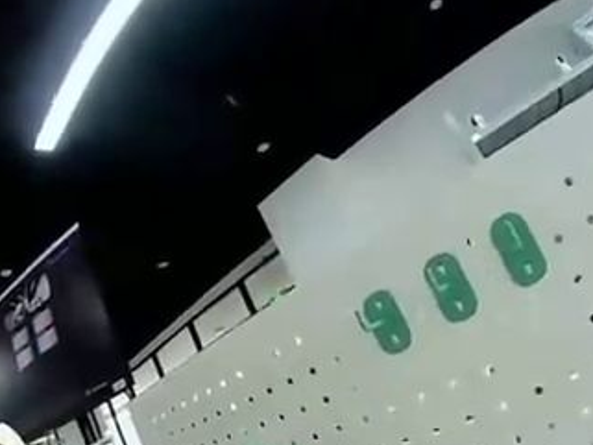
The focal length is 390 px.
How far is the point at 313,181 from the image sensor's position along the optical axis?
3226 mm

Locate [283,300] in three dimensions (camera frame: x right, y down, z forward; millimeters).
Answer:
(-10, 63, 314)

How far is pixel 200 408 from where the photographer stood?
36.8 cm

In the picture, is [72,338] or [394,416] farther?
[72,338]

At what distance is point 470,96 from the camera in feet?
8.413

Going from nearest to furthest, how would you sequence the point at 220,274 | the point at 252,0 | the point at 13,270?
the point at 252,0 → the point at 13,270 → the point at 220,274

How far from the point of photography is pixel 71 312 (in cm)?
65.7

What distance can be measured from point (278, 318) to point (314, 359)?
47 millimetres

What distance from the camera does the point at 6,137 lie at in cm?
179.7

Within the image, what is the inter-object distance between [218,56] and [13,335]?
2.075 meters

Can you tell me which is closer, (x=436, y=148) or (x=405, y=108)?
(x=436, y=148)

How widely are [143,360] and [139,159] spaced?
3.513 m

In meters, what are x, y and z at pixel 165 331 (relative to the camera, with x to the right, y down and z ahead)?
(-1.679, 1.359, 4.658)

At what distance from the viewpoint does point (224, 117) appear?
2.691 meters

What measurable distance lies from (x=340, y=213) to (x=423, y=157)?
2.553 feet

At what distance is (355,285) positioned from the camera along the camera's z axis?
0.910ft

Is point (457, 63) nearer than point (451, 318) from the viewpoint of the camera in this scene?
No

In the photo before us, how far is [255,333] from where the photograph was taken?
0.329 metres

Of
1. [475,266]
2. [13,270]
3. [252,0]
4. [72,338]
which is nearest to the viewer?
[475,266]

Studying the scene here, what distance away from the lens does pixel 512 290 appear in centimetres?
21.4

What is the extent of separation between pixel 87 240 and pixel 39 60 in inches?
61.60

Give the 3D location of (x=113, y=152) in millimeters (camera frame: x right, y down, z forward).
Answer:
(-1229, -542, 2480)

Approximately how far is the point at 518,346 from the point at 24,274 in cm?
91.0
